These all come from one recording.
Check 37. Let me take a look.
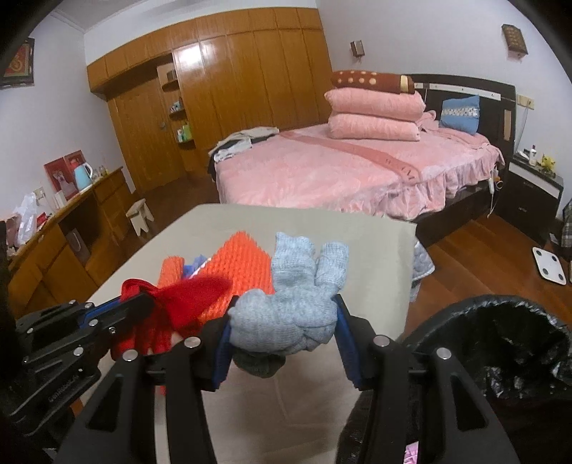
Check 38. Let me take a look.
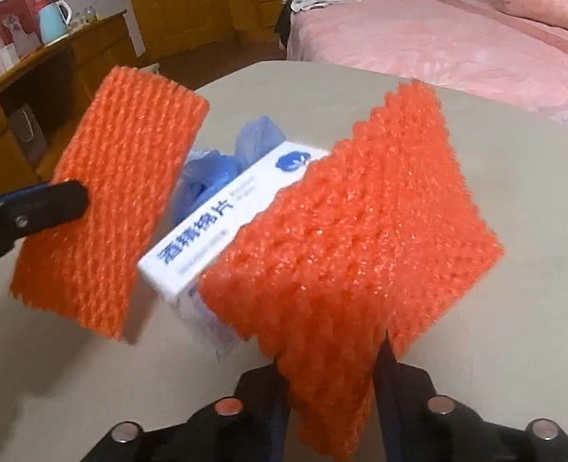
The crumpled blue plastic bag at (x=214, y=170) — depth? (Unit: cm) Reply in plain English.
Looks like 21.0cm.

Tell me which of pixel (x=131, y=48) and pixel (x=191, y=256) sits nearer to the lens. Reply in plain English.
I'd say pixel (x=191, y=256).

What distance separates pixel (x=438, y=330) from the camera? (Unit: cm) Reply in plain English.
It's roughly 14.6cm from the lens.

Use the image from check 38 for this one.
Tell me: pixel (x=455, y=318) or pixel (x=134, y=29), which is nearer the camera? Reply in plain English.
Pixel (x=455, y=318), it seems.

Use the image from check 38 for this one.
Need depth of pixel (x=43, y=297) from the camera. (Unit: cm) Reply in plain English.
13.9cm, roughly.

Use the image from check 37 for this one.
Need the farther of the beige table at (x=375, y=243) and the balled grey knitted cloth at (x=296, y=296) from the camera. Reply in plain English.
The farther one is the beige table.

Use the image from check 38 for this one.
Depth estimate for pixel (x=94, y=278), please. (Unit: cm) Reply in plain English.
Estimated at 15.0cm.

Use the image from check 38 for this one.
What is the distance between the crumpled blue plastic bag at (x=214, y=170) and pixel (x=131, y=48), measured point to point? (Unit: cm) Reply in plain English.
Best guess: 233.6cm.

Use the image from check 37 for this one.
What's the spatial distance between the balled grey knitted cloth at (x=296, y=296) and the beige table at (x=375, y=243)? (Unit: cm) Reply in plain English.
They're about 29.1cm apart.

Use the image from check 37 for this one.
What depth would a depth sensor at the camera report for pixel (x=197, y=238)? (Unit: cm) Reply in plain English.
It's about 46.9cm away.

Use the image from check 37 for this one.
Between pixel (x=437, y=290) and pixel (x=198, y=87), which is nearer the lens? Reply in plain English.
pixel (x=437, y=290)

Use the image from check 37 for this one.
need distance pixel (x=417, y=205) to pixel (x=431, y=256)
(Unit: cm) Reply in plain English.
33.0cm or so.

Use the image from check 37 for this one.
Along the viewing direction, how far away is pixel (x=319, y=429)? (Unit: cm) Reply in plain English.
Pixel (x=319, y=429) sits about 14.7cm away.

